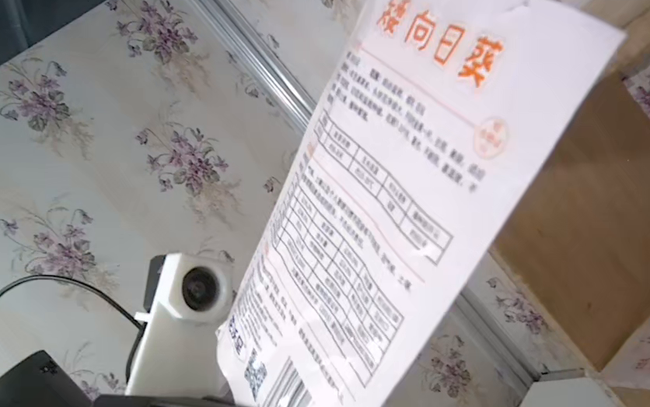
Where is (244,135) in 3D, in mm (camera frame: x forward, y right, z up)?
(913, -135, 100)

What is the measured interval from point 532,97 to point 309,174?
0.095 metres

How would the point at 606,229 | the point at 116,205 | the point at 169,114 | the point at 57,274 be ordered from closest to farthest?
the point at 606,229 < the point at 57,274 < the point at 116,205 < the point at 169,114

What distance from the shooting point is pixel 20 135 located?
0.774m

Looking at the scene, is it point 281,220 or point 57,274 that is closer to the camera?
point 281,220

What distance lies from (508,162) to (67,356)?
0.716 m

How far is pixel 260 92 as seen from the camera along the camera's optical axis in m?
0.948

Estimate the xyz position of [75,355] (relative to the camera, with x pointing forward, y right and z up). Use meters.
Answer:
(0.699, -0.345, -0.197)

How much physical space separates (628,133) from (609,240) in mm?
97

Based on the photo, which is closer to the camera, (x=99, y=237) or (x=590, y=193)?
(x=590, y=193)

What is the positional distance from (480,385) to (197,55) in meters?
0.730

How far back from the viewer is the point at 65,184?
775mm

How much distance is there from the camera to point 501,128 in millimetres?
144

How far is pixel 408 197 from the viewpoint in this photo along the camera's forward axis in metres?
0.164

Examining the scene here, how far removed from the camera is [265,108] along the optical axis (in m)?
0.942

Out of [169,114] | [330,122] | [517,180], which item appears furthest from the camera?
[169,114]

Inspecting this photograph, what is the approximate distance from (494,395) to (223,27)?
770 millimetres

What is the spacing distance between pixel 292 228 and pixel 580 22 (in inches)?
4.72

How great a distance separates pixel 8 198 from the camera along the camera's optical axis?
739 millimetres

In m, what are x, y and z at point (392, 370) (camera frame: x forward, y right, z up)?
(0.152, 0.020, -0.047)

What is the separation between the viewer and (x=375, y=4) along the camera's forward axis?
8.11 inches

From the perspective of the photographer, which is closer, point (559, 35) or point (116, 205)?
point (559, 35)

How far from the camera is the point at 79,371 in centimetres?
69.4
